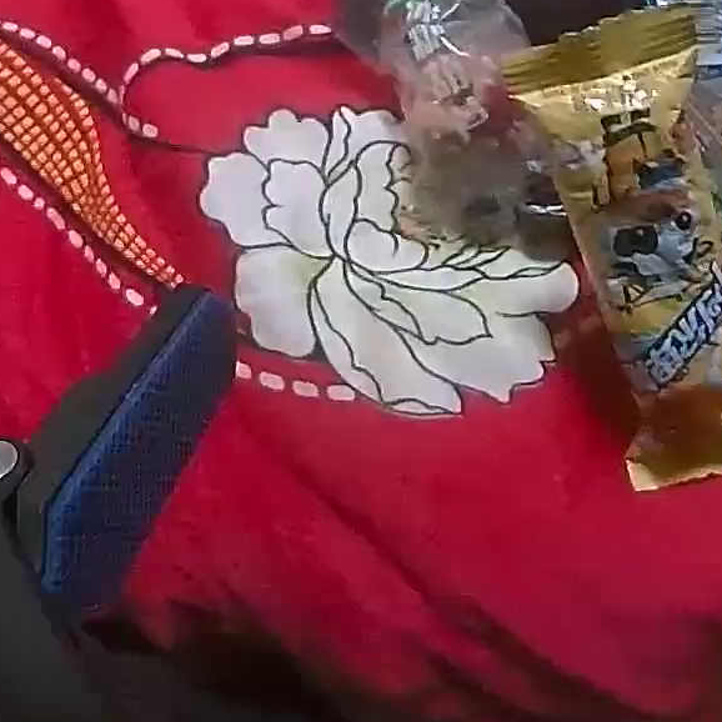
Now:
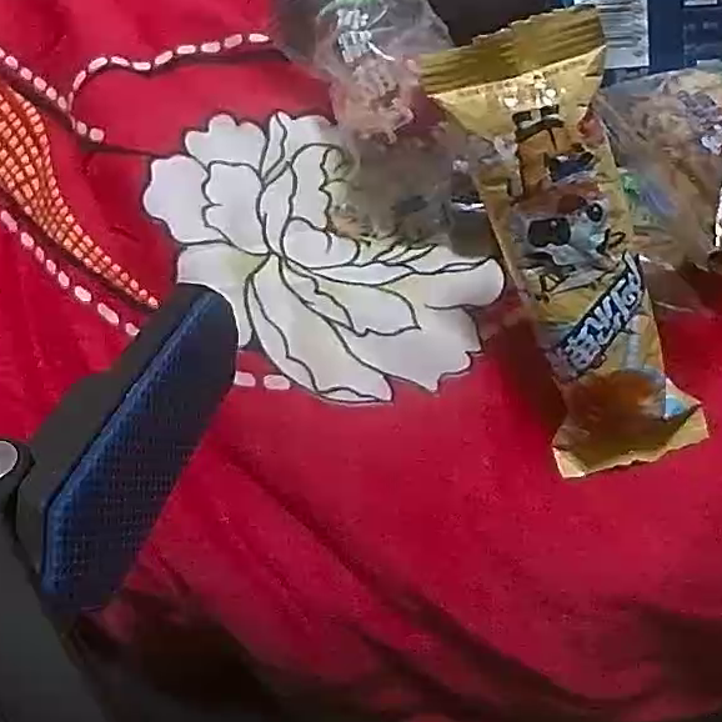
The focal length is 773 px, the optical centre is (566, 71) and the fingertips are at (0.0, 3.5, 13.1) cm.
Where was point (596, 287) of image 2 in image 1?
[682, 298]
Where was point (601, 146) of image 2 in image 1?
[692, 152]
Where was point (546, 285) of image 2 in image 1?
[630, 295]
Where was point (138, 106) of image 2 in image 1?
[193, 101]
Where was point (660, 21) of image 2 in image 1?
out of view
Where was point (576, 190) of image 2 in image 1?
[665, 198]
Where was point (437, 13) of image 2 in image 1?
[512, 7]
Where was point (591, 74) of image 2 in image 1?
[683, 75]
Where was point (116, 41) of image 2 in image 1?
[170, 32]
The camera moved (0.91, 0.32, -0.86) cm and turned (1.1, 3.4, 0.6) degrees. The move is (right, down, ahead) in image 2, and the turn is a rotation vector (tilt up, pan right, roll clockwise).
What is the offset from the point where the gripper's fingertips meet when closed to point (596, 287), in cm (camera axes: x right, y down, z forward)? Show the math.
In image 1: (682, 298)
Lens distortion: too large to triangulate
Depth by eye ≈ 17.0 cm
Right of the camera ≈ 0.7 cm
Down from the camera ≈ 4.9 cm
Offset = (right, down, depth) - fingertips = (0.7, 4.9, 17.0) - (0.0, 3.5, 13.1) = (0.7, 1.4, 3.9) cm
Between the fingers? no
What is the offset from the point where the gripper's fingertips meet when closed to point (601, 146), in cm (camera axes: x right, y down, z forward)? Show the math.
In image 1: (692, 152)
Lens distortion: small
Corrected for the turn = (692, 152) rotated by (-1.1, -3.4, -0.6) degrees = (646, 165)
Disparity in x = 646 - 601 = 45 px
Pixels from centre = 646 - 566 = 80 px
Depth = (focal length · move right - pixels from centre · move ahead) / disparity = (773 · 0.91 - 80 · (-0.86)) / 45 = (703.43 - (-68.8)) / 45 = 772.23 / 45 = 17.2 cm
Right of the camera = (x - centre x) · depth / focal length = (601 - 566) · 17.2 / 773 = 0.8 cm
Down from the camera = (y - centre y) · depth / focal length = (146 - 71) · 17.2 / 773 = 1.7 cm
Offset = (right, down, depth) - fingertips = (0.8, 1.7, 17.2) - (0.0, 3.5, 13.1) = (0.8, -1.8, 4.1) cm
Between the fingers? no
